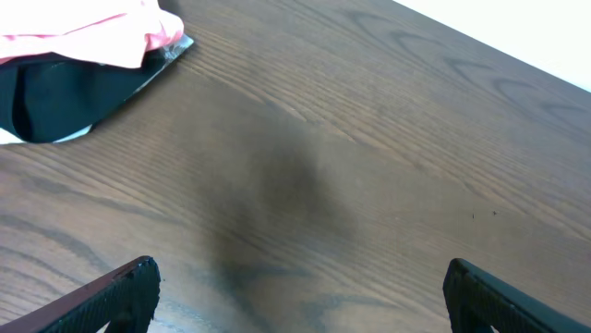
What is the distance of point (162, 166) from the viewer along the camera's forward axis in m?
0.325

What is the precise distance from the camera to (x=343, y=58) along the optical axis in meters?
0.466

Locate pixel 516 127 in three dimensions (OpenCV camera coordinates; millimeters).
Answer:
(366, -67, 497)

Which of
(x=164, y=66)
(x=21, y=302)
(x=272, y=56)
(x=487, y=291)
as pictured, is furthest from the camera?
(x=272, y=56)

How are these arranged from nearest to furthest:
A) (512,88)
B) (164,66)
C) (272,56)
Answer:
(164,66)
(272,56)
(512,88)

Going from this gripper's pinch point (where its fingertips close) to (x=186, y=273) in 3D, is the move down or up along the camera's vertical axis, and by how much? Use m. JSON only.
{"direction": "down", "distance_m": 0.067}

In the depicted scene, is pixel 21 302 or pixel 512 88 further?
pixel 512 88

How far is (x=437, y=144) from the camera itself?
0.437 meters

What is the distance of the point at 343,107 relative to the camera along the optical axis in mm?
423

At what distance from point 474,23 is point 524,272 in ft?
1.490

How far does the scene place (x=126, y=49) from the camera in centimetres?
28.5

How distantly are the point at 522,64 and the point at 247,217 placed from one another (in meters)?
0.616

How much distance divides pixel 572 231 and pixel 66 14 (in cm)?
66.4

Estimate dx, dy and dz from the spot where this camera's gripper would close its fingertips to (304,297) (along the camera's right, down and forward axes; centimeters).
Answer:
(0.7, 9.7, 20.7)

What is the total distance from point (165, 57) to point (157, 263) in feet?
0.744

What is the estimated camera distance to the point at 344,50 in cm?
47.5

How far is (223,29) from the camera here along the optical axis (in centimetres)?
43.3

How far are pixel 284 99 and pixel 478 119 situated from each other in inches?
12.60

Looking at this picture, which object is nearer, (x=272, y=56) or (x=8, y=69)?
(x=8, y=69)

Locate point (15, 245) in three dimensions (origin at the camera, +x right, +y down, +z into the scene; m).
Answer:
(-0.249, 0.069, 0.262)

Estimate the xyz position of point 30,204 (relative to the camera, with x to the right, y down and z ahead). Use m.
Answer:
(-0.250, 0.035, 0.278)

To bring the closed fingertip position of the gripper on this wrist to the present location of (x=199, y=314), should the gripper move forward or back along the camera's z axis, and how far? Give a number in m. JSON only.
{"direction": "forward", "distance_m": 0.179}

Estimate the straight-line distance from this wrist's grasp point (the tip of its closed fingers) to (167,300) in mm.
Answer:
230

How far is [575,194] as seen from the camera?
1.521 ft

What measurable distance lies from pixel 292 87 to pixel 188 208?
0.214 m

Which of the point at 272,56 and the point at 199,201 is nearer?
the point at 199,201

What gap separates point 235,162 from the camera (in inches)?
13.67
